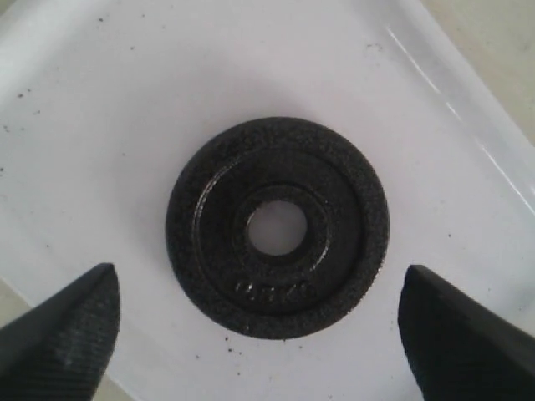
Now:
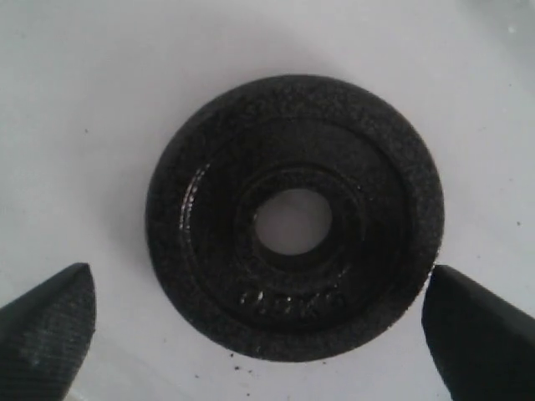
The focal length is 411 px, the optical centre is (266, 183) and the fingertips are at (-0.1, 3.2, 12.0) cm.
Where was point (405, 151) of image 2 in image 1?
[359, 174]
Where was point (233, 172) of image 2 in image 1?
[233, 187]
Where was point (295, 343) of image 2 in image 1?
[276, 324]
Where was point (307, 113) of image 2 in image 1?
[288, 144]
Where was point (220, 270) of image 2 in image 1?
[220, 263]
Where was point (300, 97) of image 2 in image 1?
[283, 133]
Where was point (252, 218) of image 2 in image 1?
[246, 222]
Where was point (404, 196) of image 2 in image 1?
[358, 208]
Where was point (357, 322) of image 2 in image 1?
[324, 307]
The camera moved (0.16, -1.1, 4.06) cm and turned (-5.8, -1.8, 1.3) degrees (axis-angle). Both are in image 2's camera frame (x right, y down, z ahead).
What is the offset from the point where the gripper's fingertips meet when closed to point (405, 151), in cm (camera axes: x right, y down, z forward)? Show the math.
In image 1: (359, 174)
Lens distortion: small
Without the rotation = (359, 174) rotated by (5.8, 1.8, -1.3) degrees = (373, 130)
Shift in x = 373 - 405 = -32 px
Pixels from centre = 373 - 266 = 107 px
Depth = (focal length × move right - pixels from centre × move ahead) / shift = (411 × 0.16 - 107 × 4.06) / (-32) = (65.76 - 434.42) / (-32) = -368.66 / (-32) = 11.5 cm
Right of the camera = (x - centre x) × depth / focal length = (405 - 266) × 11.5 / 411 = 3.9 cm
Down from the camera = (y - centre y) × depth / focal length = (151 - 183) × 11.5 / 411 = -0.9 cm
Offset = (right, down, depth) - fingertips = (3.9, -0.9, 11.5) - (-0.1, 3.2, 12.0) = (4.0, -4.1, -0.5) cm
If I closed now, would that point be between the fingertips? no
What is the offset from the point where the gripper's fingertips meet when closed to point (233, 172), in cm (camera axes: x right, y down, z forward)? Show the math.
In image 1: (233, 187)
Lens distortion: small
Without the rotation = (233, 187) rotated by (5.8, 1.8, -1.3) degrees = (245, 146)
Shift in y = 146 - 172 = -26 px
Pixels from centre = 146 - 183 = -37 px
Depth = (focal length × move down - pixels from centre × move ahead) / shift = (411 × (-1.1) - (-37) × 4.06) / (-26) = (-452.1 - (-150.22)) / (-26) = -301.88 / (-26) = 11.6 cm
Right of the camera = (x - centre x) × depth / focal length = (233 - 266) × 11.6 / 411 = -0.9 cm
Down from the camera = (y - centre y) × depth / focal length = (172 - 183) × 11.6 / 411 = -0.3 cm
Offset = (right, down, depth) - fingertips = (-0.9, -0.3, 11.6) - (-0.1, 3.2, 12.0) = (-0.8, -3.5, -0.4) cm
If I closed now, would that point be between the fingertips? no
